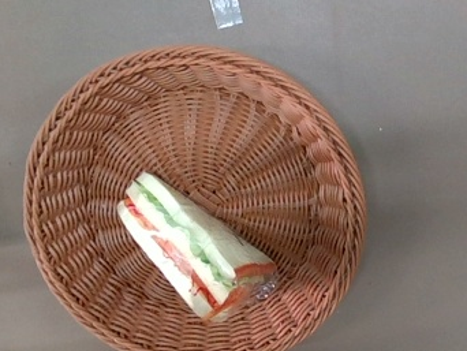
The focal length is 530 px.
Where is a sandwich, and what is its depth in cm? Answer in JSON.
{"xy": [195, 246], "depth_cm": 41.5}
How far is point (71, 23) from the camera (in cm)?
47.8
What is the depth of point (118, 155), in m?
0.492
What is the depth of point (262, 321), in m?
0.507
